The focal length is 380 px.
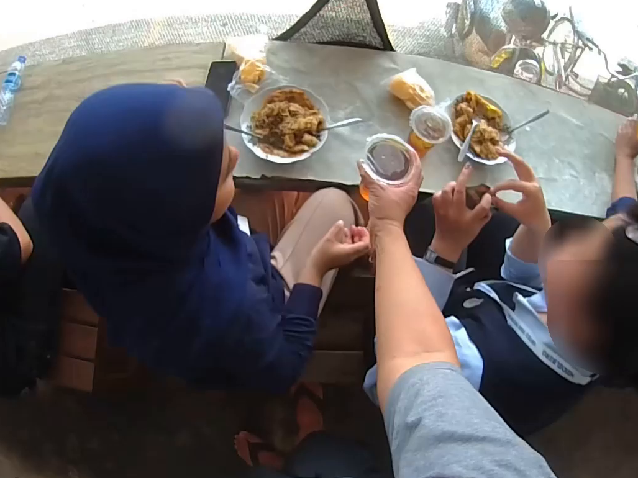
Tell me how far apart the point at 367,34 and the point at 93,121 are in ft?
2.694

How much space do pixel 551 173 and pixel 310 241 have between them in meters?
0.700

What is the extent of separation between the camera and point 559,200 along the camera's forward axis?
89.1 centimetres

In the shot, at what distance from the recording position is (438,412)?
289 mm

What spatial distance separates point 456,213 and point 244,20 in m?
0.737

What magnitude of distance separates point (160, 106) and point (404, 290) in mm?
372

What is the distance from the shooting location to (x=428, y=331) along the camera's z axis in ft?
1.467

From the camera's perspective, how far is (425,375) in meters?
0.361

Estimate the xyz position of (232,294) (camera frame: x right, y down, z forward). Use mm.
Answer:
(-115, 73, 497)

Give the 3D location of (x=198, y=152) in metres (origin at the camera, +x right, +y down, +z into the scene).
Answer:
(-0.110, -0.080, 0.333)

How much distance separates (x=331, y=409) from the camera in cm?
131.4

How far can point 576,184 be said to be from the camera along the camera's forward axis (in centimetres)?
90.3

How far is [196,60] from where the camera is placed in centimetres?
88.9

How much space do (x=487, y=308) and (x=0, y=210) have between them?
1087mm

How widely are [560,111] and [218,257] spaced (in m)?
1.084

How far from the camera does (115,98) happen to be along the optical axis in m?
0.304

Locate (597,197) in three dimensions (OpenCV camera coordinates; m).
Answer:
(0.815, -0.131, 0.896)

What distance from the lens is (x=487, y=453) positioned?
0.731ft
